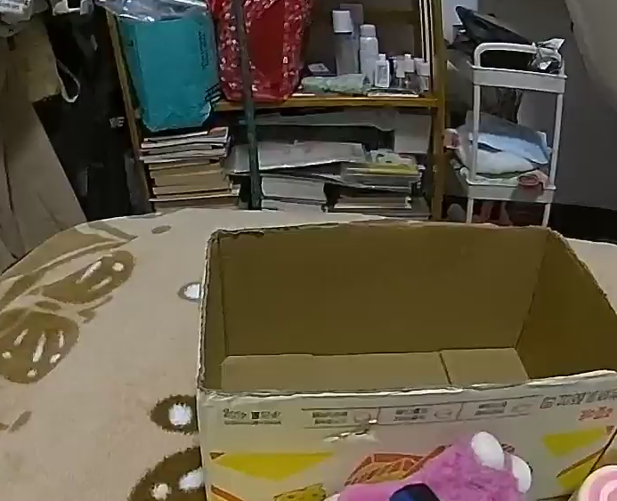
Farther one, the open cardboard box seen at (419, 435) or the point at (616, 286)? Use a full sentence. Between the open cardboard box seen at (419, 435) and the point at (616, 286), the one lying at greater depth is the point at (616, 286).
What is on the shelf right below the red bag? Stacks of books and papers
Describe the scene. An open, empty cardboard box sits on a beige surface with a brown pattern, with a fuzzy pink object in front of it. Behind it is a wooden shelf holding bags, bottles, books and papers. A white tiered cart with assorted items stands to the right of the shelf.
Which is farther out, the pink plush seen at (456, 488) or the point at (575, 479)? Use a full sentence. Looking at the pink plush seen at (456, 488) and the point at (575, 479), the one further back is the point at (575, 479).
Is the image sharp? No, it looks somewhat soft and grainy, with fine details smeared.
